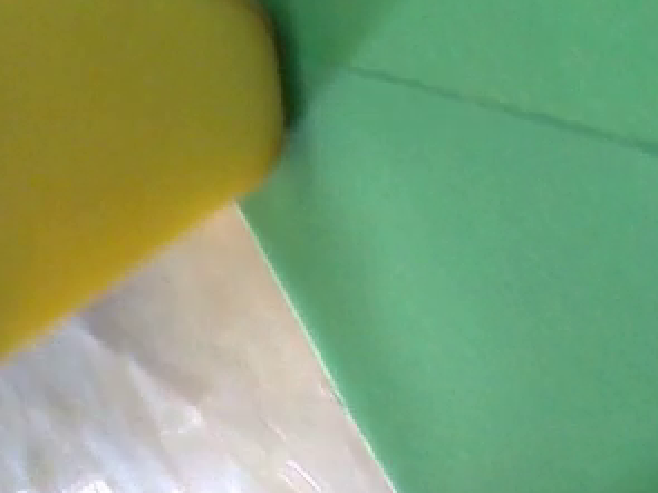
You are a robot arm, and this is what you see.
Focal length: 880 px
the point at (389, 335) range from camera: 8.4 centimetres
the point at (469, 34) distance from lens: 6.8 centimetres
camera depth of the point at (3, 85): 6.7 centimetres
the point at (221, 25) depth estimate: 7.8 centimetres
